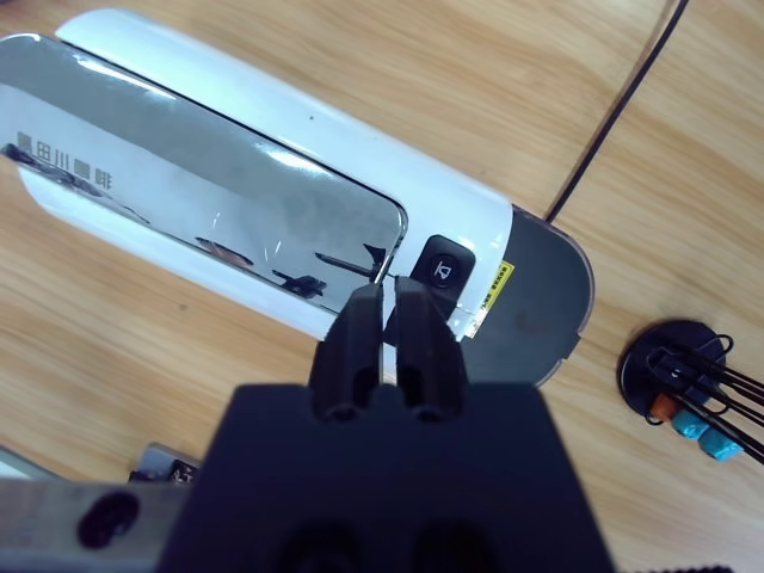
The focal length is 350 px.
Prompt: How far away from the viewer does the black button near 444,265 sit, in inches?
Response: roughly 5.2 inches

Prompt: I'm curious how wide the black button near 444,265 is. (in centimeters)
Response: roughly 1.1 centimeters

